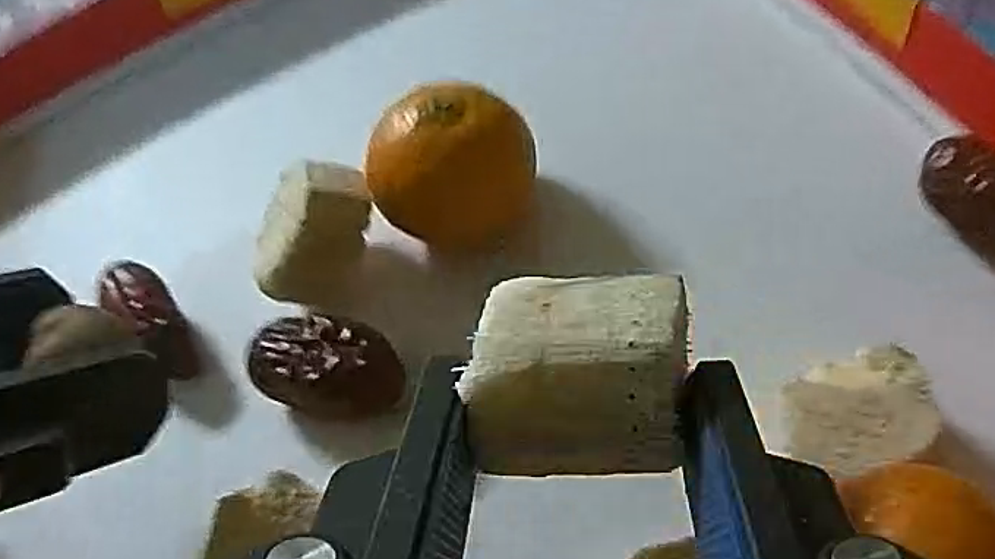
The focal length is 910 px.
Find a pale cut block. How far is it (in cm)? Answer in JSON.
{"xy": [581, 373], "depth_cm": 10.7}
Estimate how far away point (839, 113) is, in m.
0.196
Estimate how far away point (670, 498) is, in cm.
14.3
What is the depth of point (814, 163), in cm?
18.8
